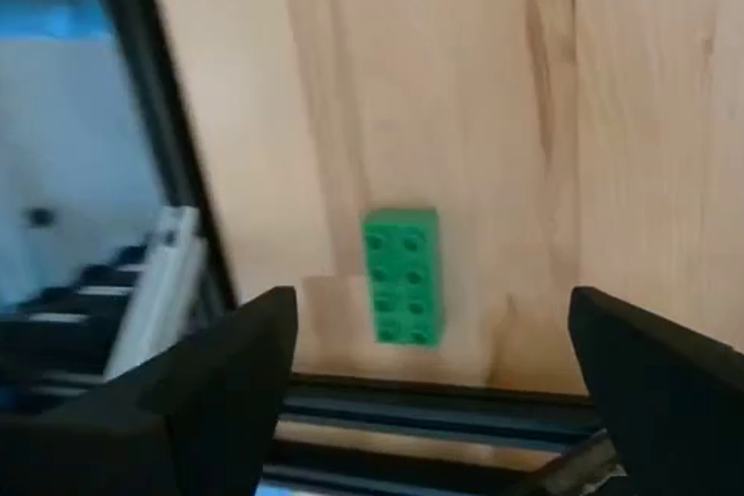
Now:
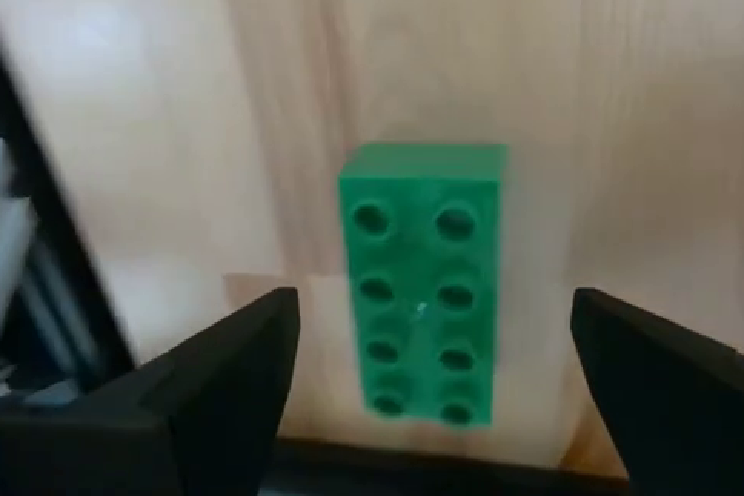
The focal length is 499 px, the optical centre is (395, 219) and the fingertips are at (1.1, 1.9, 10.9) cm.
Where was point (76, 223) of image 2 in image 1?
[220, 235]
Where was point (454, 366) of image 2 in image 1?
[415, 312]
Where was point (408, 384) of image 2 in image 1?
[395, 324]
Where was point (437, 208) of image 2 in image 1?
[404, 238]
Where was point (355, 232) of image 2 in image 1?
[369, 250]
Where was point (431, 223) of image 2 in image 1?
[401, 244]
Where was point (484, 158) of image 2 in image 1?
[428, 217]
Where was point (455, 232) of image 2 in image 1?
[411, 248]
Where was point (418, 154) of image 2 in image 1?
[399, 215]
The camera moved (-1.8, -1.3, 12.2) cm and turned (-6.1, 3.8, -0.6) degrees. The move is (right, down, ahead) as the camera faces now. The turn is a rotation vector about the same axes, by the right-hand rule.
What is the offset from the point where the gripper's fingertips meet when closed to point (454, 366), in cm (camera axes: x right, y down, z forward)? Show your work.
Match in image 1: (415, 312)
Lens distortion: small
Without the rotation = (415, 312) rotated by (6.1, -3.8, 0.6) degrees = (381, 258)
Parallax in y = 258 - 366 = -108 px
Pixels from centre = 258 - 219 = 39 px
Depth = (focal length · move down - pixels from centre · move ahead) / parallax = (499 · (-1.3) - 39 · 12.2) / (-108) = (-648.7 - 475.8) / (-108) = -1124.5 / (-108) = 10.4 cm
Right of the camera = (x - centre x) · depth / focal length = (454 - 395) · 10.4 / 499 = 1.2 cm
Down from the camera = (y - centre y) · depth / focal length = (366 - 219) · 10.4 / 499 = 3.1 cm
Offset = (right, down, depth) - fingertips = (1.2, 3.1, 10.4) - (1.1, 1.9, 10.9) = (0.1, 1.2, -0.5) cm
Would the fingertips close on that exact spot? yes
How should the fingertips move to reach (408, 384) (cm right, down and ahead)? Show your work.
Match in image 1: (395, 324)
Lens distortion: small
Without the rotation = (395, 324) rotated by (6.1, -3.8, 0.6) degrees = (361, 270)
Parallax in y = 270 - 384 = -114 px
Pixels from centre = 270 - 219 = 51 px
Depth = (focal length · move down - pixels from centre · move ahead) / parallax = (499 · (-1.3) - 51 · 12.2) / (-114) = (-648.7 - 622.2) / (-114) = -1270.9 / (-114) = 11.1 cm
Right of the camera = (x - centre x) · depth / focal length = (408 - 395) · 11.1 / 499 = 0.3 cm
Down from the camera = (y - centre y) · depth / focal length = (384 - 219) · 11.1 / 499 = 3.7 cm
Offset = (right, down, depth) - fingertips = (0.3, 3.7, 11.1) - (1.1, 1.9, 10.9) = (-0.8, 1.8, 0.2) cm
Would the fingertips close on that exact spot? maybe
